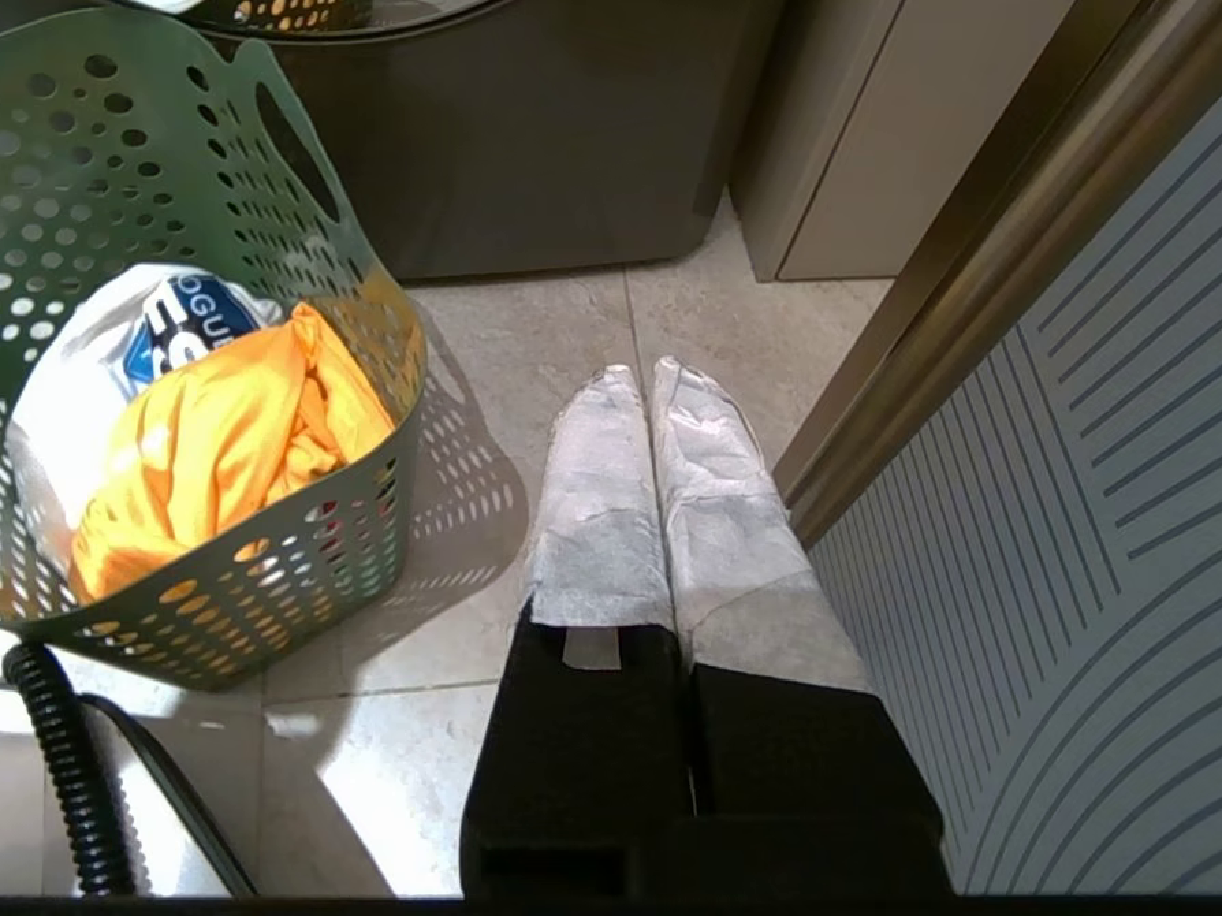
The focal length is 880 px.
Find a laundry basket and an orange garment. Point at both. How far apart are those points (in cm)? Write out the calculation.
Laundry basket: pixel (73, 152), depth ≈ 62.2 cm
Orange garment: pixel (261, 414), depth ≈ 60.3 cm
Offset in the image plane ≈ 23.5 cm
Depth offset = 62.2 - 60.3 = 1.9 cm
Total distance = √(offset in the image plane² + depth offset²) = √(23.5² + 1.9²) = 23.6 cm
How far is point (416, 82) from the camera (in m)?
0.64
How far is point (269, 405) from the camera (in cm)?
60.6
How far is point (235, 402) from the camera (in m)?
0.60
